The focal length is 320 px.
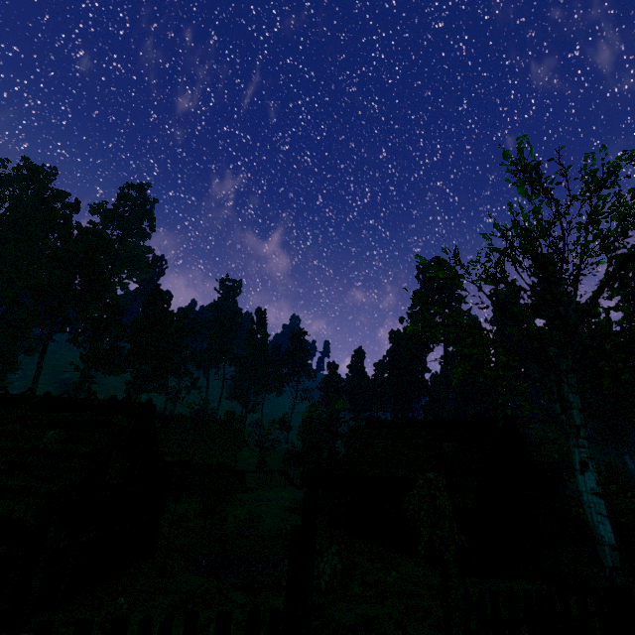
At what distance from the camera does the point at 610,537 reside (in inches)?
400

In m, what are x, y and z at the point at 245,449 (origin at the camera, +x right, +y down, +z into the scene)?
(-15.17, 27.93, 66.94)

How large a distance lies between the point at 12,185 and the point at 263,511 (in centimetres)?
8159

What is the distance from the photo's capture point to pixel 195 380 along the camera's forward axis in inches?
2751

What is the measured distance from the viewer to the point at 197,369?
77812 millimetres

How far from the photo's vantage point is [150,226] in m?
78.1

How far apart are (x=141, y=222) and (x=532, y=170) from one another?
84.1 metres

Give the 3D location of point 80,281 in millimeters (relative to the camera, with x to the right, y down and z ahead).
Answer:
(-40829, -6248, 54781)

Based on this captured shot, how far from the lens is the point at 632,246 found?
193 feet

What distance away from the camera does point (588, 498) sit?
423 inches

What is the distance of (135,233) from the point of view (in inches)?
3039

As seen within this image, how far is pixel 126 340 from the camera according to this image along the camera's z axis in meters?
58.2

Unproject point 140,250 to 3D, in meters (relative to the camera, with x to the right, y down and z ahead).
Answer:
(-38.18, -14.44, 68.44)

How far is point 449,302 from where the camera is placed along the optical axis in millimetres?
79438
